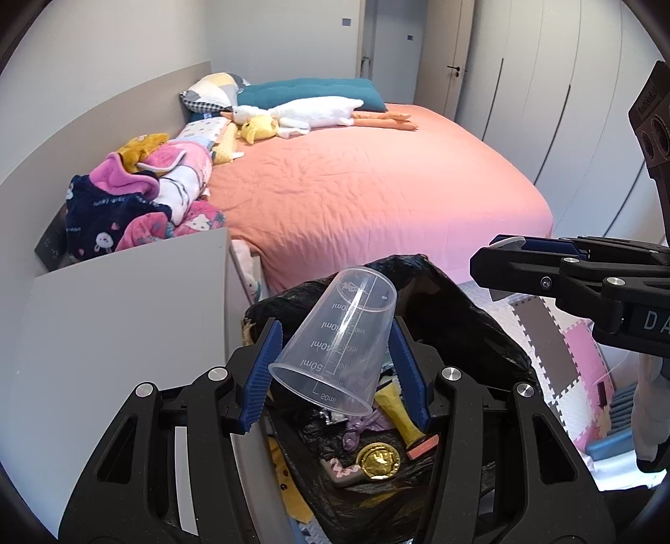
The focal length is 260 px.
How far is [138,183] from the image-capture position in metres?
0.399

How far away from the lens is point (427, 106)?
2463mm

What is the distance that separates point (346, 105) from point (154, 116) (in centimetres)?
104.9

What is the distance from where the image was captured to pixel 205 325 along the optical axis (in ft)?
0.772

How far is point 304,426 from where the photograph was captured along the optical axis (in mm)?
412

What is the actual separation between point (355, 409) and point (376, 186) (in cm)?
91.9

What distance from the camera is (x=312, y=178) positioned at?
0.949 m

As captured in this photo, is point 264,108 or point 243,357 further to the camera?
point 264,108

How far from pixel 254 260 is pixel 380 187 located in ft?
1.743

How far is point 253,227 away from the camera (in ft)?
2.437

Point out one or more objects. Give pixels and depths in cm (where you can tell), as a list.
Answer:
- black bag (473, 331): 35.4 cm
- orange sheet (377, 193): 90.6 cm
- clear plastic measuring cup (335, 347)
- grey bedside cabinet (126, 318): 22.7 cm

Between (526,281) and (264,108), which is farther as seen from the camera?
(264,108)

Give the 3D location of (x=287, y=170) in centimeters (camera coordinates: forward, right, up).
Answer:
(98.1, -19.7, 38.7)

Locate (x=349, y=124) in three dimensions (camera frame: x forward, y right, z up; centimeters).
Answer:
(134.2, 7.2, 82.3)

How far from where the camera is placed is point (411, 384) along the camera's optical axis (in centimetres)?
7.9

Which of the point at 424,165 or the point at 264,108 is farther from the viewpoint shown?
the point at 264,108

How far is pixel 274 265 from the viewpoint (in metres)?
0.773

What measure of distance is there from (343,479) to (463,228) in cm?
88.9
